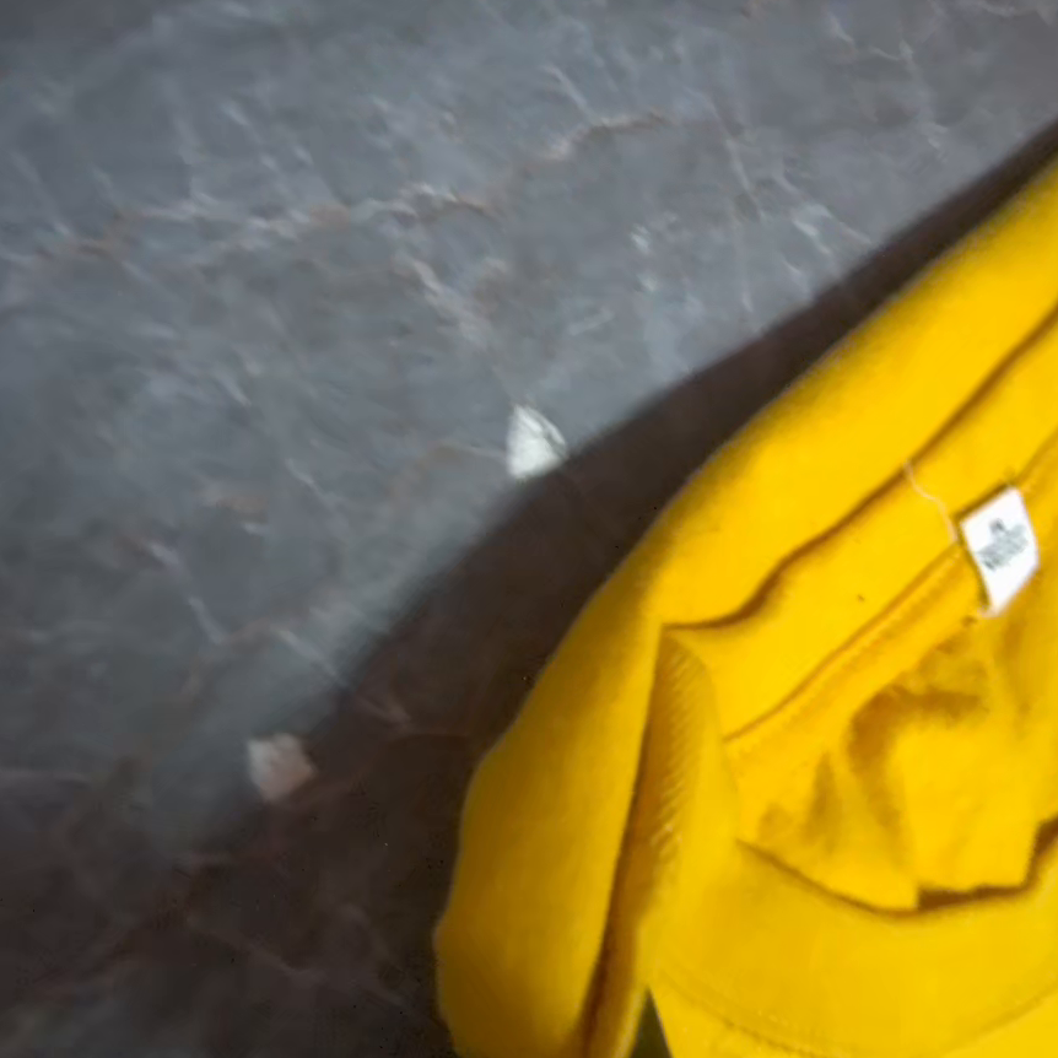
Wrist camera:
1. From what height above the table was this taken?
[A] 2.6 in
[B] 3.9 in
[B] 3.9 in
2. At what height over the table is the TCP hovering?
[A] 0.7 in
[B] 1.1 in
[A] 0.7 in
